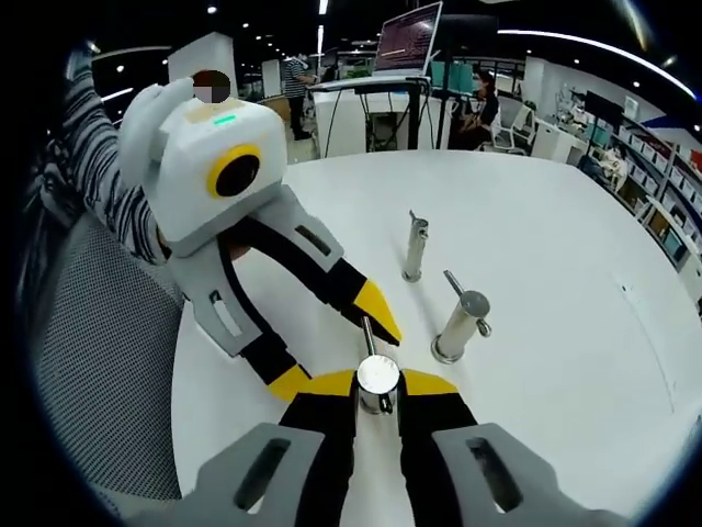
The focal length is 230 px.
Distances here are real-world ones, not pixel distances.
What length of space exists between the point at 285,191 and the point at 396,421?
0.550ft

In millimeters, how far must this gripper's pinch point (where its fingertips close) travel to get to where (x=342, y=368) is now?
43

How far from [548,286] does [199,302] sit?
1.026ft

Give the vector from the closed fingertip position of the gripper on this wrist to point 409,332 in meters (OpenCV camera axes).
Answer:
(0.032, -0.011, 0.055)

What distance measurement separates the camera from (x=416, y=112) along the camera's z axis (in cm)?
62.1

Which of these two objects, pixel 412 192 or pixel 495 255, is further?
pixel 412 192

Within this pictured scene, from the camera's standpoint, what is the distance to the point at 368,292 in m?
0.143

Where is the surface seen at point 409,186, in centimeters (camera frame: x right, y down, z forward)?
(7.1, -13.1, 35.0)

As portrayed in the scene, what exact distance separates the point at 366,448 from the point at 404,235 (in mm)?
217

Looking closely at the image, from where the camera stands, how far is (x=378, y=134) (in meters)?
2.127

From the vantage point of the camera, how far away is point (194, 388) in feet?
0.456

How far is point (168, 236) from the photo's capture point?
7.4cm

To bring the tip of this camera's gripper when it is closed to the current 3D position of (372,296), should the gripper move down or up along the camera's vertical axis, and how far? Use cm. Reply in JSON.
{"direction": "up", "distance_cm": 4.4}

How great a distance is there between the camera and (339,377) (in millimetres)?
100

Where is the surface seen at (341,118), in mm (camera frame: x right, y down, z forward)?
(-188, -1200, 1571)

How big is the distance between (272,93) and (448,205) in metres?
5.080

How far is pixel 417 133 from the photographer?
67.9 centimetres

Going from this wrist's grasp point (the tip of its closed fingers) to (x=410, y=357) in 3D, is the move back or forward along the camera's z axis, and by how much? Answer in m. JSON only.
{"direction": "forward", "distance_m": 0.040}

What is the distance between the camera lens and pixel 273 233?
5.04 inches

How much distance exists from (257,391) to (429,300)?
164 millimetres

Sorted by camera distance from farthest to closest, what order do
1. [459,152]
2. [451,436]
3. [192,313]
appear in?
1. [459,152]
2. [192,313]
3. [451,436]

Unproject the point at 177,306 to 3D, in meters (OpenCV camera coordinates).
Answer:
(-0.228, 0.046, 0.211)

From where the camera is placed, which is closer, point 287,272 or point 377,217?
point 287,272

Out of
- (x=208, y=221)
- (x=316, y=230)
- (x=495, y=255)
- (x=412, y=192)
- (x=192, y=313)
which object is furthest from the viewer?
(x=412, y=192)

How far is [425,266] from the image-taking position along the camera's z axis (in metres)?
0.230

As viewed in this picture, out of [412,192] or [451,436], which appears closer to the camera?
[451,436]

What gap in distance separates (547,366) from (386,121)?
96.74 inches
